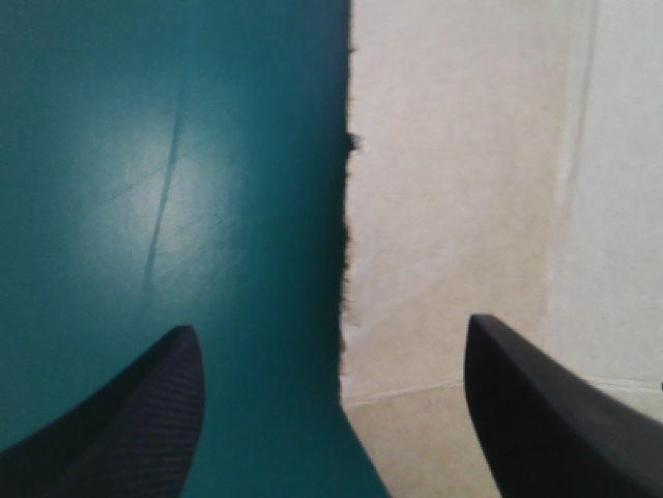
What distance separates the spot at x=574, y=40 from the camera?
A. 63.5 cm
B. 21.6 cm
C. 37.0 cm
B
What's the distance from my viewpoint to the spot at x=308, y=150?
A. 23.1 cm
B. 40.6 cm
A
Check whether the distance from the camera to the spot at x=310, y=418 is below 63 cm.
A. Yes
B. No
A
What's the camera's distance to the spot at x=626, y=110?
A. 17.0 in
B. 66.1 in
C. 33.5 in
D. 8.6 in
D
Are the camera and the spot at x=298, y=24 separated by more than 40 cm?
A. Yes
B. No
B
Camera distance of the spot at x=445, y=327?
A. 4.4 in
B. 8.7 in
B
